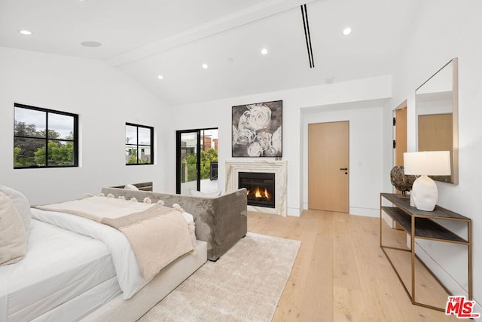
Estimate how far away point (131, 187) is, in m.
2.925
